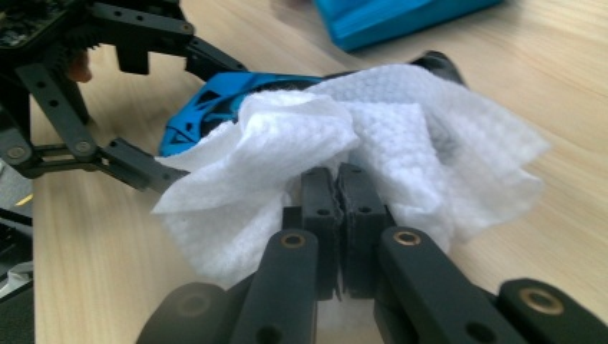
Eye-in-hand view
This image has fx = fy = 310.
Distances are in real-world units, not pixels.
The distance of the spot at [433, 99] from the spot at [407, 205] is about four centimetres.
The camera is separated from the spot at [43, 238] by eighteen centimetres.
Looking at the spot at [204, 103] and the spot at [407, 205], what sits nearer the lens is the spot at [407, 205].
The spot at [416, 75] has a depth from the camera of ten centimetres.
